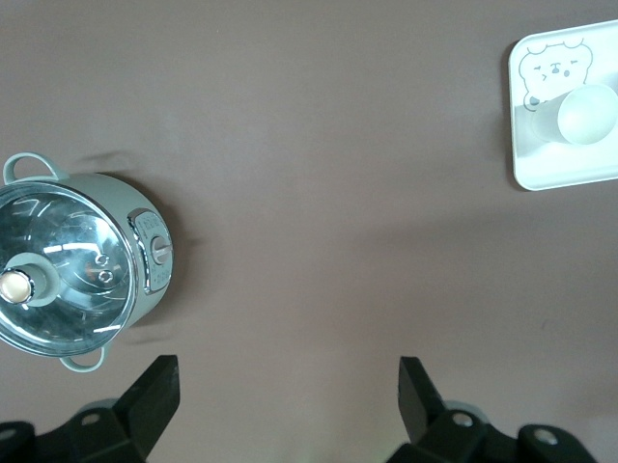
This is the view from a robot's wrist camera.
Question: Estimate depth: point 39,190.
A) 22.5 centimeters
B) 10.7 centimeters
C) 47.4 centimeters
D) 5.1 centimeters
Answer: C

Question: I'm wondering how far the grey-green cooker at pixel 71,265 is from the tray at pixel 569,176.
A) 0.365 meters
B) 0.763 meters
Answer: B

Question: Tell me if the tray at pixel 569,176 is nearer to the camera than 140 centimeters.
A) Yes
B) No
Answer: A

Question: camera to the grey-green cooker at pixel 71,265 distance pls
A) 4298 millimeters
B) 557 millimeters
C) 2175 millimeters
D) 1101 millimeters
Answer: B

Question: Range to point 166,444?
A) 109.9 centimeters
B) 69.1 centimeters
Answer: B

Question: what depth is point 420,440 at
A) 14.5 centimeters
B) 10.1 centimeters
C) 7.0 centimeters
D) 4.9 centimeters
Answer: B

